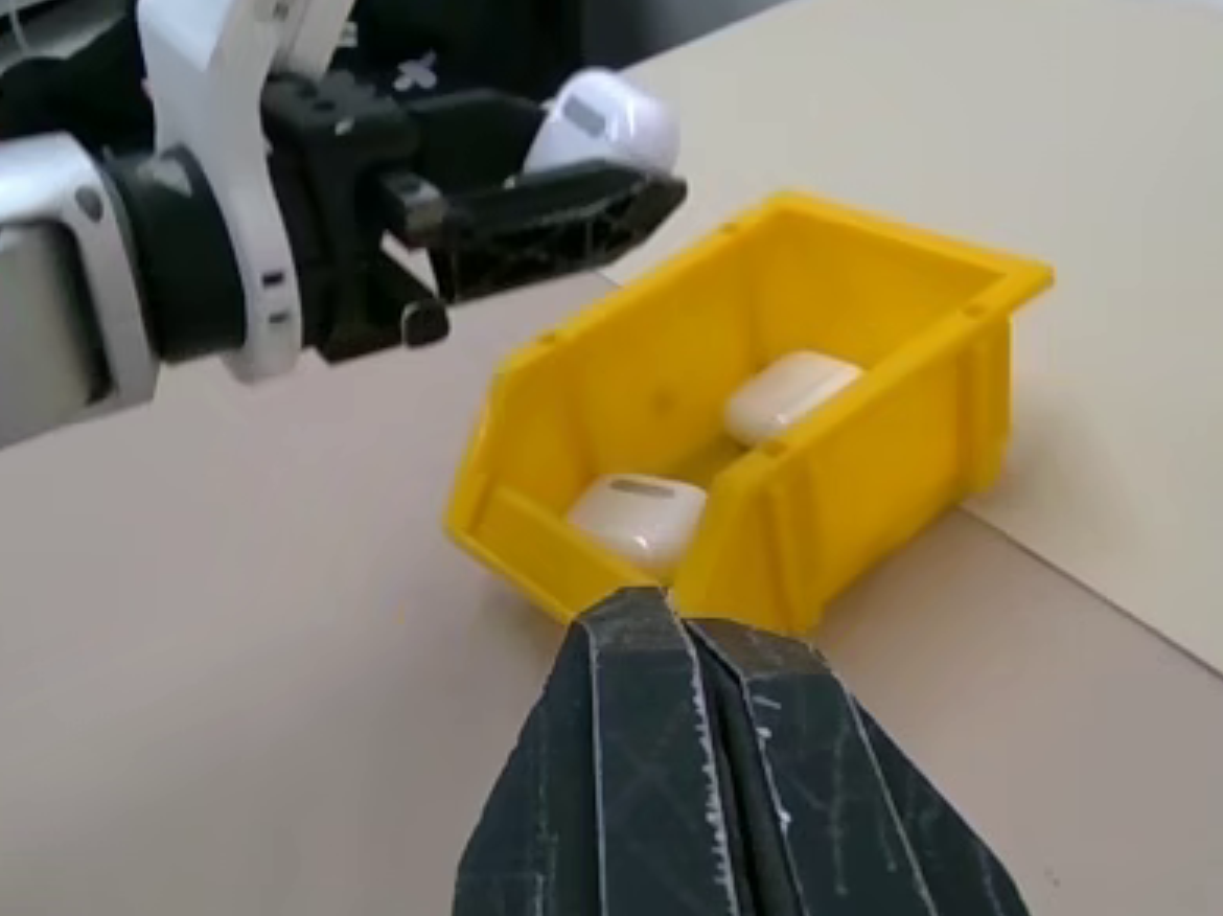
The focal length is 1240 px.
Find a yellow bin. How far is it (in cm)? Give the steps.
Location: (622, 393)
Edges: (508, 357), (979, 492)
Apparent size = sqrt((979 - 508)**2 + (492 - 357)**2) = 490 px
Real size ~ 16.2 cm
Depth = focal length * real size / apparent size = 1240 * 16.2 / 490 = 41.0 cm
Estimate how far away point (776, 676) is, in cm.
7.6
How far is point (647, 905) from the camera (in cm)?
6.0
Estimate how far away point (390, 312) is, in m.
0.317
